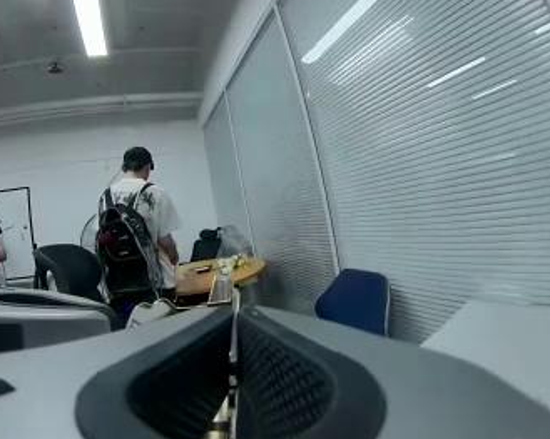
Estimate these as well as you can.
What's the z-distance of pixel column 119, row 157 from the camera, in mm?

About 2825 millimetres.

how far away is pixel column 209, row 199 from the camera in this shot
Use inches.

About 129.5 inches.

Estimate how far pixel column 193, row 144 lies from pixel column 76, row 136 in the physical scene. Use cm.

About 162.0 centimetres.

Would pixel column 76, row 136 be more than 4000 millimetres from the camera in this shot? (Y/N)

N.

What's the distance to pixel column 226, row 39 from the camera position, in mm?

About 1948 millimetres.

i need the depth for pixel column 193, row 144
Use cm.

About 322.2 centimetres.

